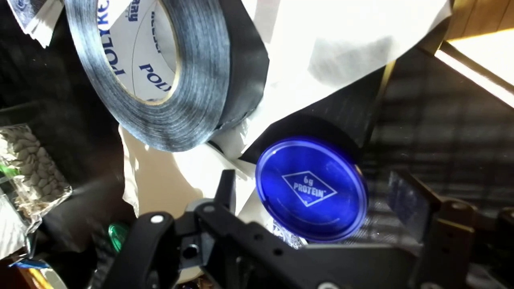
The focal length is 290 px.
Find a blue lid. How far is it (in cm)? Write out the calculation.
Pixel: (311, 185)
Opposite edges: (265, 151), (358, 228)
Size in the image = √((358 − 265)² + (228 − 151)²) = 121 px
True size ≈ 9.0 cm
Depth = focal length × true size / size in the image = 290 × 9.0 / 121 = 21.6 cm
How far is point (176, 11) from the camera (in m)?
0.167
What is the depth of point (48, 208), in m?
0.492
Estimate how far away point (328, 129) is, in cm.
20.9
